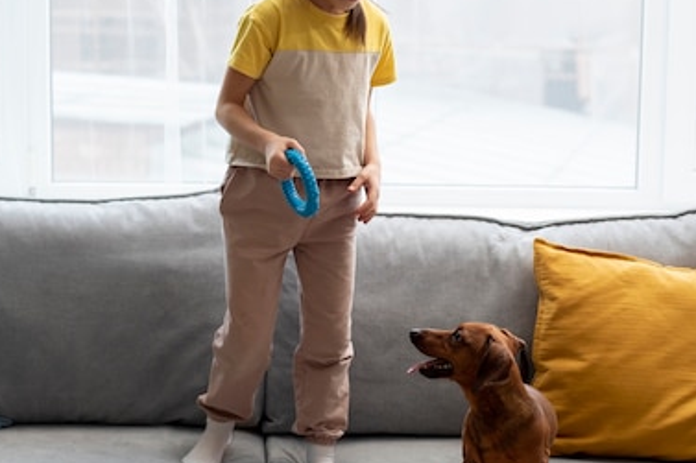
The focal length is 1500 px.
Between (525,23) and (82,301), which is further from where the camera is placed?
(525,23)

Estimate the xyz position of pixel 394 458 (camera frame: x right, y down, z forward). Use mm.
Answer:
(81, 398, 2657)

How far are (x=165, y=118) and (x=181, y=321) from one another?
0.68 meters

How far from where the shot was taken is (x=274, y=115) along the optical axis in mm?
2501

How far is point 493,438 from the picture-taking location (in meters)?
2.36

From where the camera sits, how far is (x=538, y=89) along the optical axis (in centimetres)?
351

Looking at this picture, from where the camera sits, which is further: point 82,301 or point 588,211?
point 588,211

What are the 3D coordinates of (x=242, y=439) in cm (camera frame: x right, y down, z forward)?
(-19, 38, 276)

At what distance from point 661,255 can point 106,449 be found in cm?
108

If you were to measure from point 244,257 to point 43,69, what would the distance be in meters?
1.07

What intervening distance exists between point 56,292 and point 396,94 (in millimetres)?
1040

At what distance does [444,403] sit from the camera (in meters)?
2.78

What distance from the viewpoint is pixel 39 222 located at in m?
2.83

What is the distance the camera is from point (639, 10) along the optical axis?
136 inches

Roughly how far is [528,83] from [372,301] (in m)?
0.91

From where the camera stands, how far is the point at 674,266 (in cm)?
282

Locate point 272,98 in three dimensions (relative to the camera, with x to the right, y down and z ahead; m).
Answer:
(-0.13, -0.22, 2.49)

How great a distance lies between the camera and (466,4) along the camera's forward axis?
3441 millimetres

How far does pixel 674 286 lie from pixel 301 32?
82 cm

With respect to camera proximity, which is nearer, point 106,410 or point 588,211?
point 106,410

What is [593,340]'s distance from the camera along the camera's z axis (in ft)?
8.77
